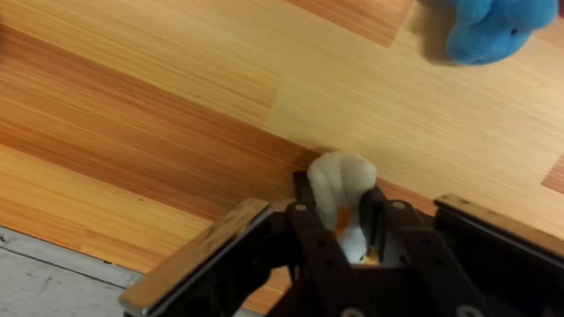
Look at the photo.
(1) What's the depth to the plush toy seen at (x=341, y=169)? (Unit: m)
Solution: Depth: 0.152 metres.
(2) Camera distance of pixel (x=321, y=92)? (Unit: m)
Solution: Around 0.156 metres.
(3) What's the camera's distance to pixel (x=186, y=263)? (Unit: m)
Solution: Roughly 0.093 metres from the viewpoint.
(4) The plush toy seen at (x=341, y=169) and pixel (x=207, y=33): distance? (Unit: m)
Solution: ~0.088 metres
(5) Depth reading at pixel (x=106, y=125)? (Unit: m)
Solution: It's about 0.164 metres away.
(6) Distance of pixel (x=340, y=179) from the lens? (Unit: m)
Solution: Pixel (x=340, y=179) sits about 0.151 metres away.
